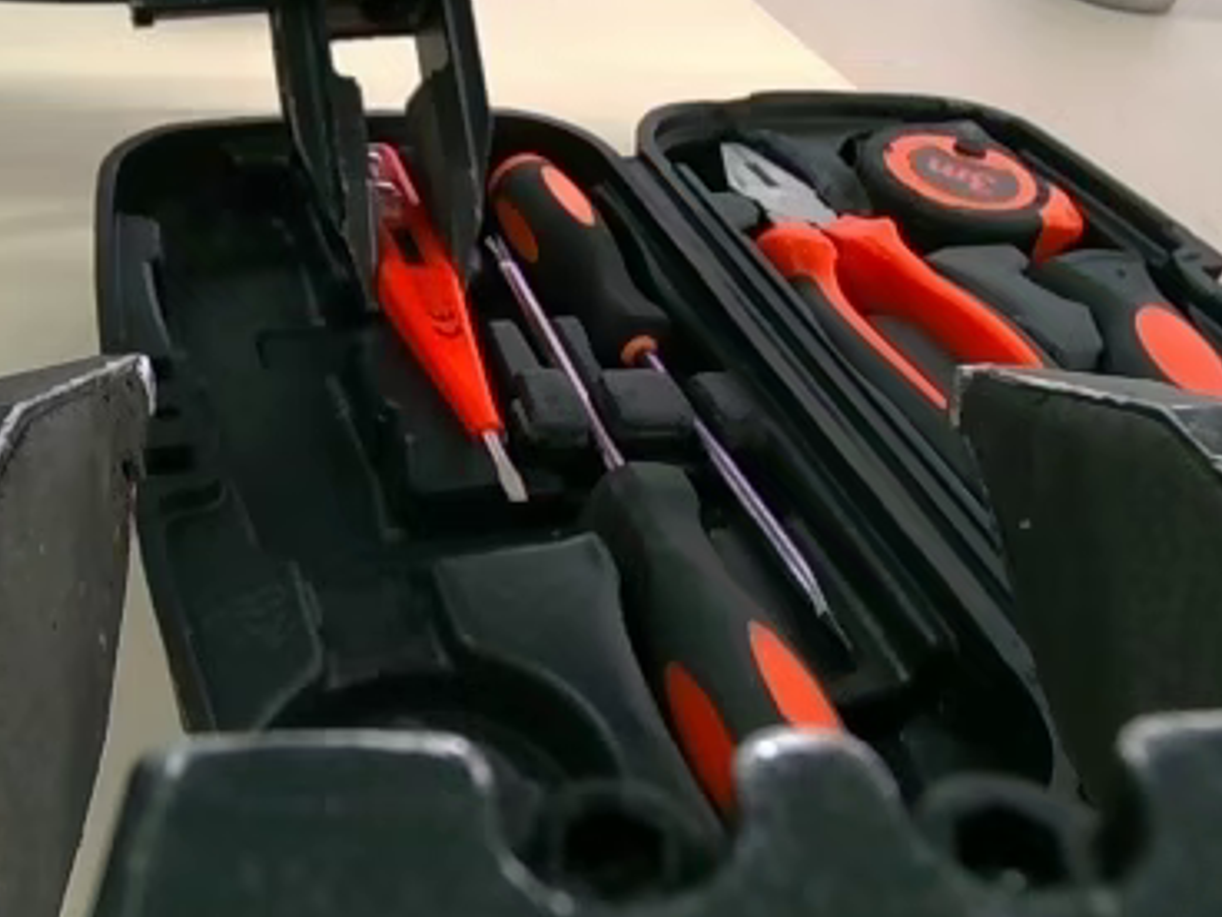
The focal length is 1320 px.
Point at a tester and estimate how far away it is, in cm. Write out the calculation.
Location: (436, 320)
Endpoints: (390, 325), (468, 294)
Size in the image = sqrt((468 - 390)^2 + (325 - 294)^2) = 84 px
Actual size ≈ 2.0 cm
Depth = focal length * actual size / size in the image = 1320 * 2.0 / 84 = 31.4 cm
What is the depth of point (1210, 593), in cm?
7.0
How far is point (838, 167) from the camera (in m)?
0.390
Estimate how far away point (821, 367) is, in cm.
29.3
